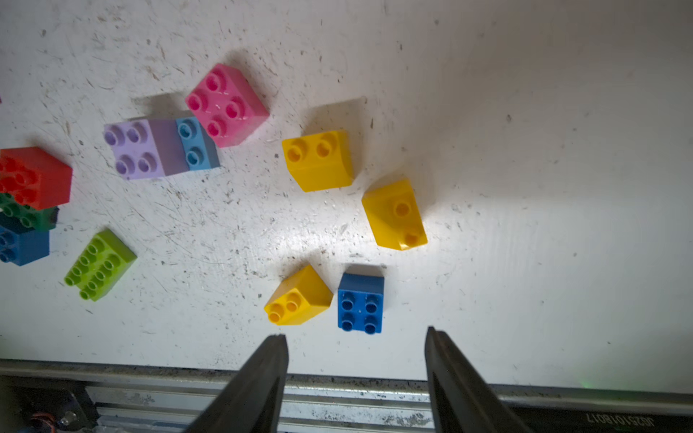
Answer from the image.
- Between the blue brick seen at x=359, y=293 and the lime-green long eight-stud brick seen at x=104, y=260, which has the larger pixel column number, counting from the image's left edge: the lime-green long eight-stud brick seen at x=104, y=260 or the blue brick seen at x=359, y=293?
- the blue brick
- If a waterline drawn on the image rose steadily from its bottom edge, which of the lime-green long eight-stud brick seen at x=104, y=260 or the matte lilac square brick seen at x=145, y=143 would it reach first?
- the lime-green long eight-stud brick
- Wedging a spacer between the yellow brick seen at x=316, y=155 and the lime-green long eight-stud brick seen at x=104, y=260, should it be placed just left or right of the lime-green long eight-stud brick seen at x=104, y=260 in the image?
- right
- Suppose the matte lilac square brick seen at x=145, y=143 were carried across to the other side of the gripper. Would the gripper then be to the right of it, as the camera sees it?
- no
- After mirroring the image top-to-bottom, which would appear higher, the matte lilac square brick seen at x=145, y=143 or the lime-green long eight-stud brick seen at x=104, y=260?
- the lime-green long eight-stud brick
